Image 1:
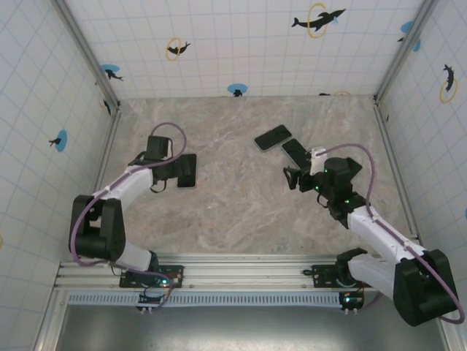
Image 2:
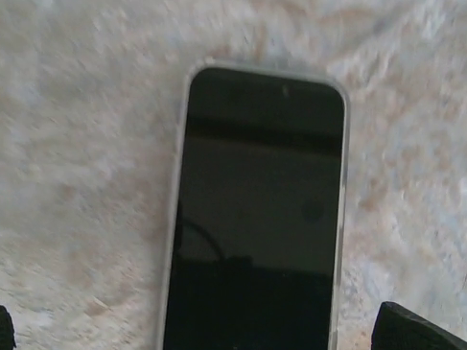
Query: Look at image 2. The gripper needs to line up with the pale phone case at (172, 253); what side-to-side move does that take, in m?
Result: Looks like 0.008 meters to the left.
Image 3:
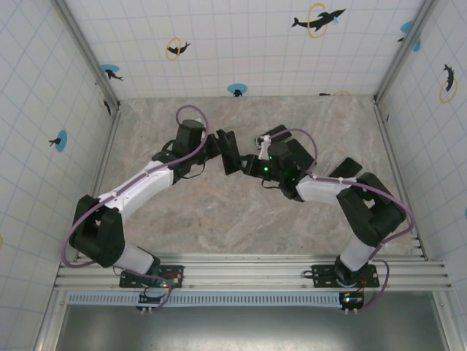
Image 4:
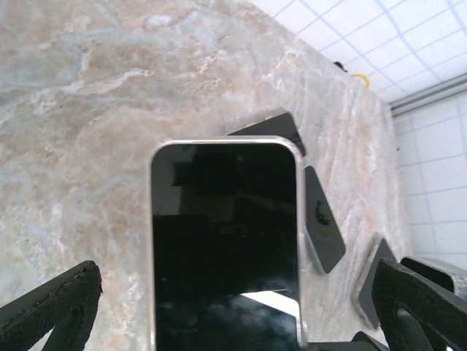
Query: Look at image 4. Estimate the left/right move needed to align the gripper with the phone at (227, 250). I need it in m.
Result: For the phone at (227, 250): 0.004 meters to the left.
